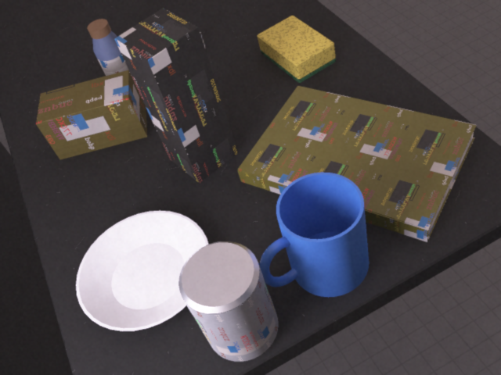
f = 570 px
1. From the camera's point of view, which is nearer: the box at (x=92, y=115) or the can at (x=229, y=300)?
The can is nearer.
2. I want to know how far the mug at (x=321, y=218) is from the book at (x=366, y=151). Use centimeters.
Around 11.3 cm, point to point.
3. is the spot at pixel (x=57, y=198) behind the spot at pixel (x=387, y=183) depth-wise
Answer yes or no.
yes
